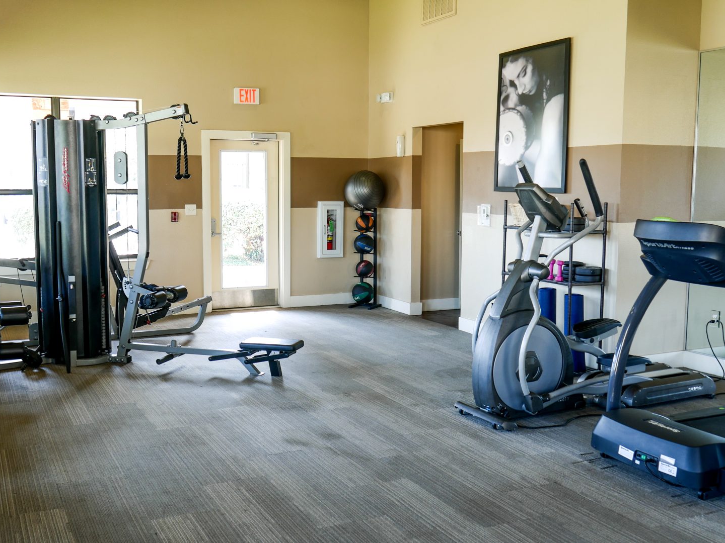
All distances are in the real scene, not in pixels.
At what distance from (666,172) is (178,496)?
15.2 feet

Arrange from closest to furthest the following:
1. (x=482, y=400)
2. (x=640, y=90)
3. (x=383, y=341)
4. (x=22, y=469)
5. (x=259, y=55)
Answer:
(x=22, y=469)
(x=482, y=400)
(x=640, y=90)
(x=383, y=341)
(x=259, y=55)

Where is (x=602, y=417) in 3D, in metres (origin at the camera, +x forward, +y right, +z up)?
(4.14, 1.34, -0.82)

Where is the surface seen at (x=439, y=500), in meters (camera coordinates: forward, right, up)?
(3.57, 0.37, -1.11)

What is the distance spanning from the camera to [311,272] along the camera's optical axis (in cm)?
925

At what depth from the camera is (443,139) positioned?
8714 millimetres

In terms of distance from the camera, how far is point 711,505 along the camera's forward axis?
3574 millimetres

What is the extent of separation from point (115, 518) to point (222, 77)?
20.5 ft

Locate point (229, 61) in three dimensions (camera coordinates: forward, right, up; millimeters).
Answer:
(8557, -1564, 2481)

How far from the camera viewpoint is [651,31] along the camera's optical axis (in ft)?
19.3

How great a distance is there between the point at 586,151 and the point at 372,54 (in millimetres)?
3925

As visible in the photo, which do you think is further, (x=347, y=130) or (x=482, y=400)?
(x=347, y=130)

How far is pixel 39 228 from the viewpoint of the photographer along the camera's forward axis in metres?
6.04

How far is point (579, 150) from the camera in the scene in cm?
629

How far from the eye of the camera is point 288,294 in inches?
360

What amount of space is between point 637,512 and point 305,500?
1564mm

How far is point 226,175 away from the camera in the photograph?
876 centimetres

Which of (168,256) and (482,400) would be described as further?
(168,256)

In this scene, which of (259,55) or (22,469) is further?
(259,55)

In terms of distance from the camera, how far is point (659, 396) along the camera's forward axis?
5137mm

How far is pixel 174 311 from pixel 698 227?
4892mm

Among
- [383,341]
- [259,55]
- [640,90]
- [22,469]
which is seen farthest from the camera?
[259,55]

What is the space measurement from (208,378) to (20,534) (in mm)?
2661
